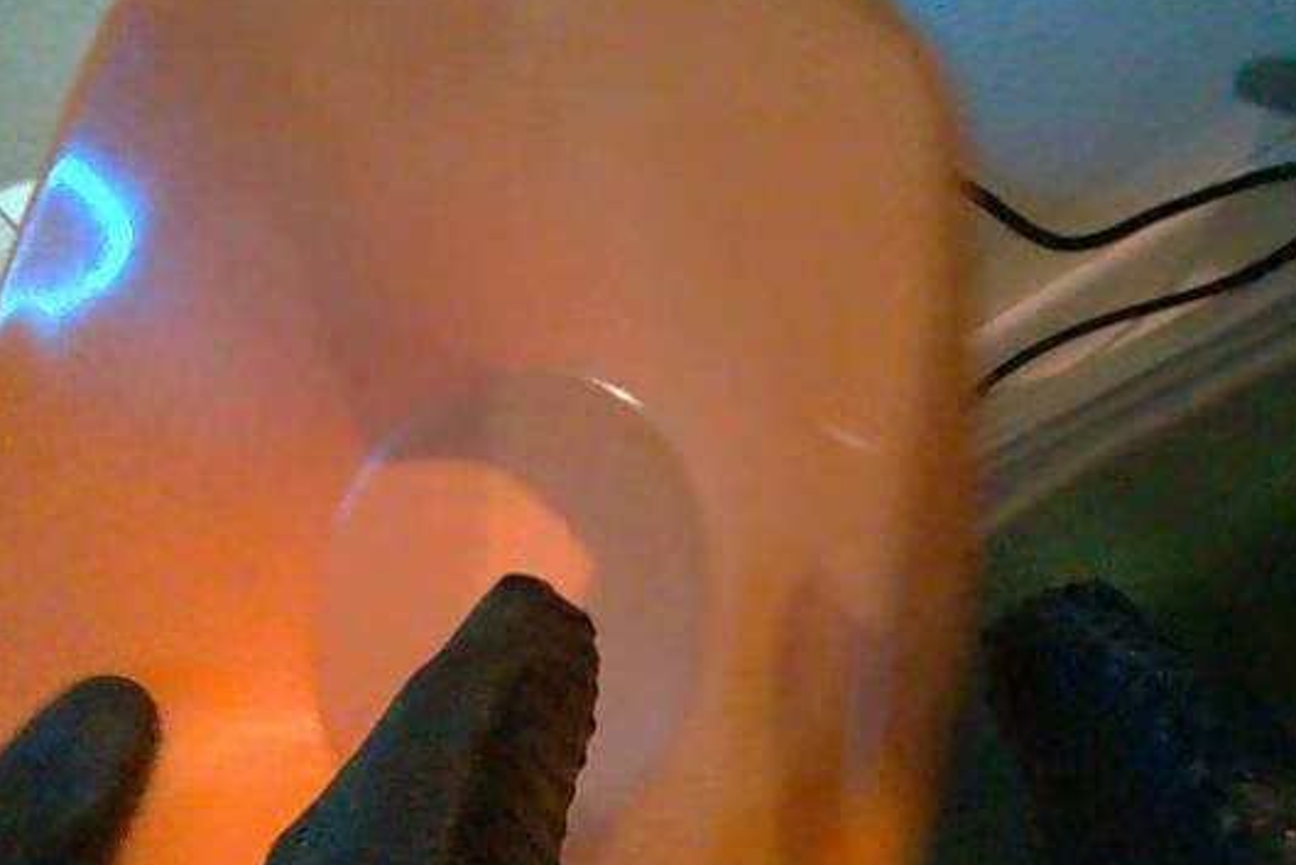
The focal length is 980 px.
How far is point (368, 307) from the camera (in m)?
0.202
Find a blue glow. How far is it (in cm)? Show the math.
Location: (62, 297)
Endpoints: (48, 319), (104, 177)
Apparent size = √((104 - 48)² + (319 - 177)²) = 153 px
True size ≈ 3.1 cm
Distance = focal length × true size / apparent size = 980 × 3.1 / 153 = 19.9 cm
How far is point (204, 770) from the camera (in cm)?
20.2
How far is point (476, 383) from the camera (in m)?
0.203
